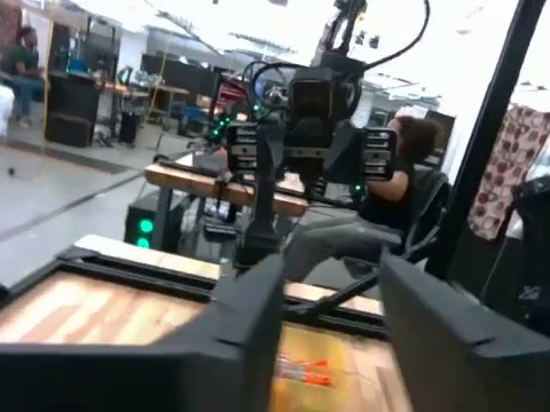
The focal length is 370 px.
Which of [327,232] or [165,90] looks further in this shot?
[165,90]

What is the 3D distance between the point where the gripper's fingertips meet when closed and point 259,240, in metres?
0.612

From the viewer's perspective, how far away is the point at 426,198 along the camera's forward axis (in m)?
2.212

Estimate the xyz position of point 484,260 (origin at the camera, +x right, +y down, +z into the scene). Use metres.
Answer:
(1.916, 0.499, 3.252)

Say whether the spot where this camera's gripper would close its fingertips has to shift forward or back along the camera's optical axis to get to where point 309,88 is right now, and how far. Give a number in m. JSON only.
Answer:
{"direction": "forward", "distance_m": 0.301}

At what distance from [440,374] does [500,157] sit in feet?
13.014

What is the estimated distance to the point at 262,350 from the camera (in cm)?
7.4

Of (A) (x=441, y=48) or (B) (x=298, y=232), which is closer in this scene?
(B) (x=298, y=232)

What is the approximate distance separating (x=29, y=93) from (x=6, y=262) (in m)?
3.629

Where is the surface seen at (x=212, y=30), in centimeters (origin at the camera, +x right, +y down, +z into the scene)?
(-85.2, -242.2, 518.8)

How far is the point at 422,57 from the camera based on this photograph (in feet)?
15.382

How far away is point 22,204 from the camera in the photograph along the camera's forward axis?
3.260 metres

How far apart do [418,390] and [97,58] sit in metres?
5.902

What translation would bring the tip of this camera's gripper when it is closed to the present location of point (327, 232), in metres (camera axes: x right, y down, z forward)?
(0.310, 0.148, 2.197)

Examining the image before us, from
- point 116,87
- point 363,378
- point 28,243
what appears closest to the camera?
point 363,378

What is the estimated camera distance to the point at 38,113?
5.159m

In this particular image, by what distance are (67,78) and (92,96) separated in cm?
35.6

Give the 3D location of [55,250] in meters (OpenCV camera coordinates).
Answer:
(-1.505, 0.305, 2.654)

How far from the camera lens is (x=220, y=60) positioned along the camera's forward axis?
530.0 centimetres

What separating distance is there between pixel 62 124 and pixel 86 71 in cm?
77.8

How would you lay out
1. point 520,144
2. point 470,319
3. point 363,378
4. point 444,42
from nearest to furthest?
point 470,319
point 363,378
point 520,144
point 444,42

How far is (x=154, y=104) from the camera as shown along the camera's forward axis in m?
5.389

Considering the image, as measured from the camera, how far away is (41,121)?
519.7cm

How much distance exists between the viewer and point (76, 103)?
203.18 inches

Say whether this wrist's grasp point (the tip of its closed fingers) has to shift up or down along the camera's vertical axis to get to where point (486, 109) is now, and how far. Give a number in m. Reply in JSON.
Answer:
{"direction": "up", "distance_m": 0.193}

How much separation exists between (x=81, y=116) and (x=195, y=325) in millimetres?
5900

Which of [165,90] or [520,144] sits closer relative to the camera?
[520,144]
